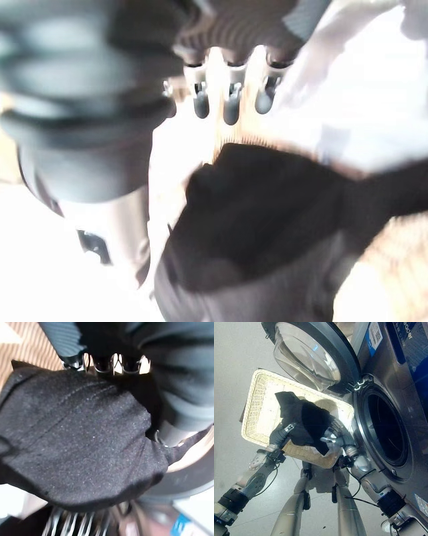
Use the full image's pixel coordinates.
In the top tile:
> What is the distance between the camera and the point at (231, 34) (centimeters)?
6.7cm
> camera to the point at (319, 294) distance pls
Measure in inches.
6.5in
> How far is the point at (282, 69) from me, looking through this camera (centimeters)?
11.4cm
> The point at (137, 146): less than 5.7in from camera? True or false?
true
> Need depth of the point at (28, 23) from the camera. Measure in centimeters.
3.7cm
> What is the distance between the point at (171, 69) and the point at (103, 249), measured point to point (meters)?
0.065m
